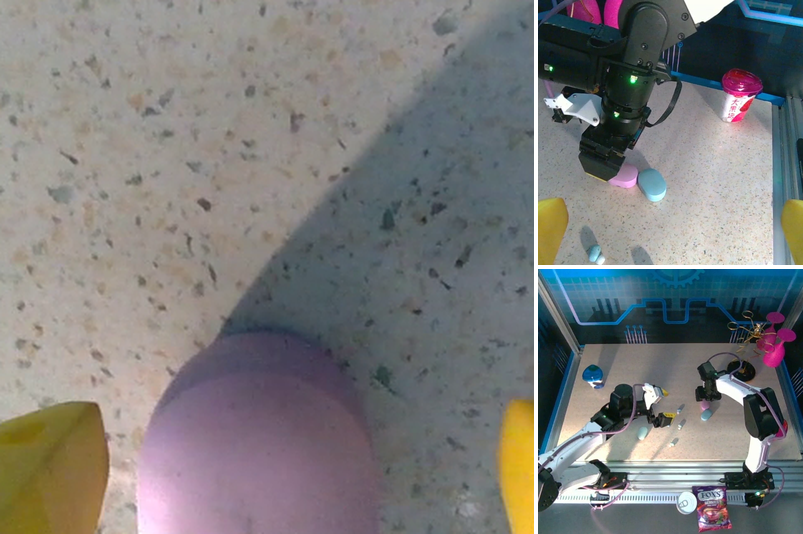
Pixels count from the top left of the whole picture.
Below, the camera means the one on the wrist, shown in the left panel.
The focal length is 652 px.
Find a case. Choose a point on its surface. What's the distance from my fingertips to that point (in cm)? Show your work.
Where the fingertips would meet: at (301, 435), depth: about 9.3 cm
Case: at (258, 470), depth: about 9.8 cm
Forward = object depth - fingertip depth = 9.8 - 9.3 = 0.5 cm
Right of the fingertips: about -0.7 cm
Down from the fingertips: about 0.7 cm
Straight-line distance = sqrt(forward^2 + right^2 + down^2) = sqrt(0.5^2 + (-0.7)^2 + 0.7^2) = 1.1 cm
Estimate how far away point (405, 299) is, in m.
0.12
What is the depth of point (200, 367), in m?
0.11
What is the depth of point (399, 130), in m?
0.12
